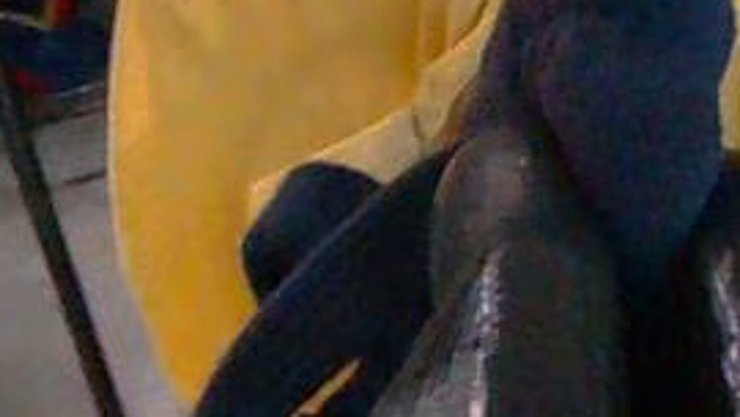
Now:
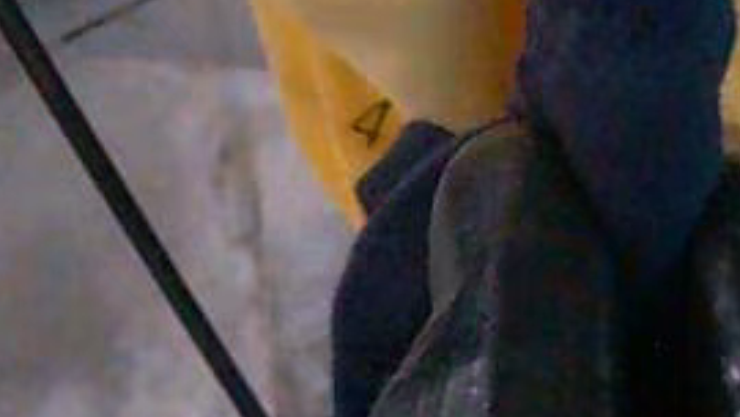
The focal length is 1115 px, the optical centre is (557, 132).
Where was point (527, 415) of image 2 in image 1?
on the gripper
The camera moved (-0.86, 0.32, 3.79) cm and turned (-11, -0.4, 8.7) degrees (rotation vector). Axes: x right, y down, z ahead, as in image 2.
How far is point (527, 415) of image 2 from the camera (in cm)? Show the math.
Match in image 1: it moves with the camera, so can't triangulate
Estimated depth ≈ 6.0 cm
